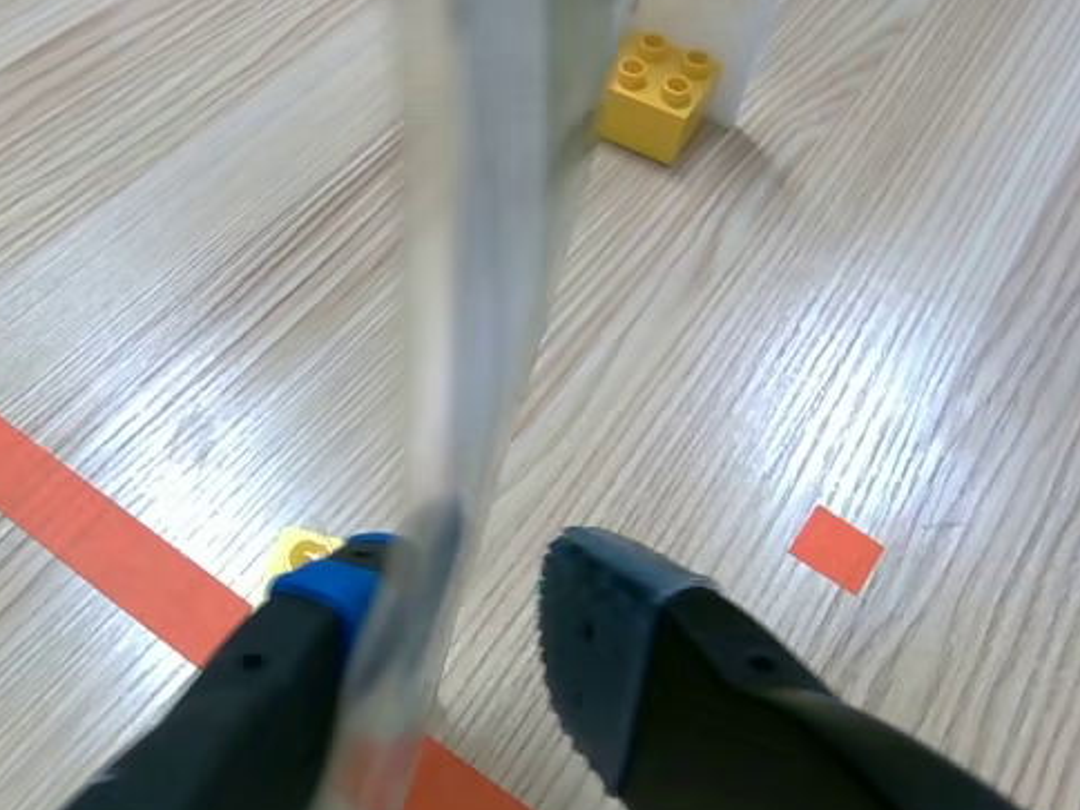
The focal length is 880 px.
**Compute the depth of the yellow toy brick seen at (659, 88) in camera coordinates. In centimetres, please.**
29.8 centimetres

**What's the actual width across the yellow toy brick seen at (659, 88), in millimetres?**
33 millimetres

